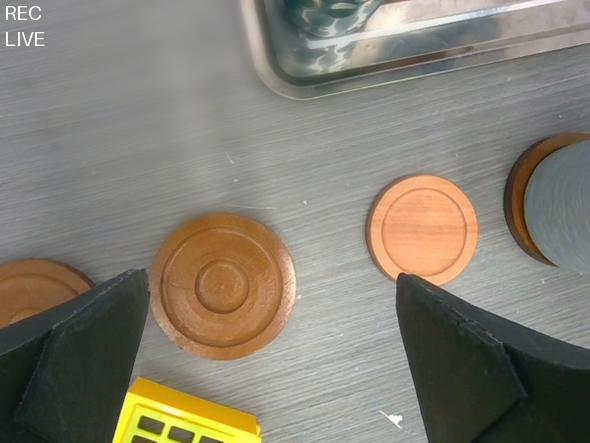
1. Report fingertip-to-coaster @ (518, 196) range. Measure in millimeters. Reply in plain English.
Distance from the claw tips to the coaster @ (518, 196) is estimated at 270 millimeters.
